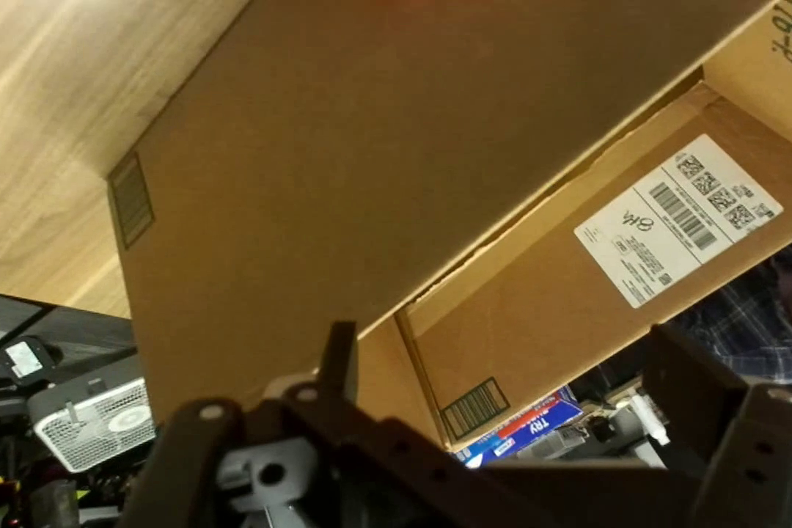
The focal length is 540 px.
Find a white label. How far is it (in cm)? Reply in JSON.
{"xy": [697, 204], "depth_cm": 49.6}
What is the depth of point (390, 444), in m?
0.092
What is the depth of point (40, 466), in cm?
213.8
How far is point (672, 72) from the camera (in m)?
0.203
